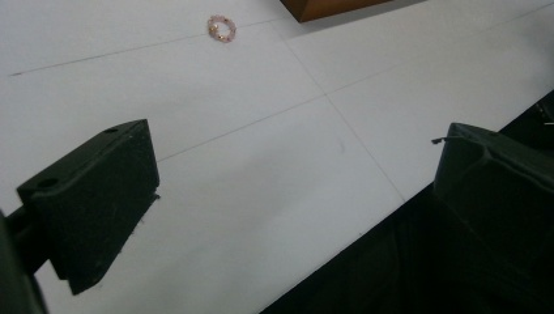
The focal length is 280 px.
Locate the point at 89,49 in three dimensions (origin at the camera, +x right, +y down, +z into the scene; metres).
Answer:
(-0.133, -0.076, 0.199)

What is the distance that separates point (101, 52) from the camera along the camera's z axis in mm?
200

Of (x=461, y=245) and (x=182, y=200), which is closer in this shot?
(x=182, y=200)

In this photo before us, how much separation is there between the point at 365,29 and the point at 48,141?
0.961 ft

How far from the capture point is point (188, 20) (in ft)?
0.78

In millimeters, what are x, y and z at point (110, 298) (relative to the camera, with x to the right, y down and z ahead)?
(-82, 70, 138)

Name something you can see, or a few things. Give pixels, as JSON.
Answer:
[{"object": "pinkish bead ring", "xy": [221, 28]}]

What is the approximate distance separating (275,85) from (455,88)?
7.96 inches

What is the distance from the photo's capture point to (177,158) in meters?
0.18

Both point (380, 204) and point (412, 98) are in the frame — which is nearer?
point (380, 204)

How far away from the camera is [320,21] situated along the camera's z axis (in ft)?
0.94

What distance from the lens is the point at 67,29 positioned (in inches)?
7.91

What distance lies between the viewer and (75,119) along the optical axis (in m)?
0.17

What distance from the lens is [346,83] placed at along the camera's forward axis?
25.5cm

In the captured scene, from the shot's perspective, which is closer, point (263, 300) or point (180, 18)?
point (263, 300)

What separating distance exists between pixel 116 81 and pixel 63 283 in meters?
0.13

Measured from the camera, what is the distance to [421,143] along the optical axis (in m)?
0.25

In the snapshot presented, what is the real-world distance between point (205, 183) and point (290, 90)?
0.10m
